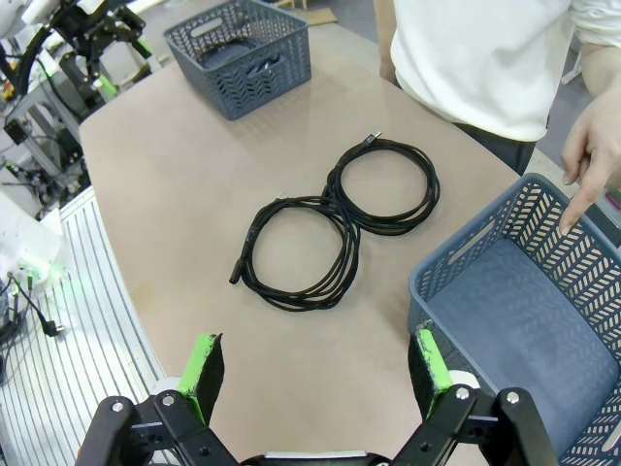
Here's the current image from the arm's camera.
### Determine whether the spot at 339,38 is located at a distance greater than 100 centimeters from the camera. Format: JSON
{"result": true}

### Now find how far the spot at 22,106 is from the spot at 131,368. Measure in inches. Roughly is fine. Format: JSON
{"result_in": 52}

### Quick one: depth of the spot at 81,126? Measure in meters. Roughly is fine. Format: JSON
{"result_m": 0.75}

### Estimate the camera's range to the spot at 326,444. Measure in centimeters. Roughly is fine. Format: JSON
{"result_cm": 35}

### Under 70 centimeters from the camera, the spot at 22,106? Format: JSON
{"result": false}

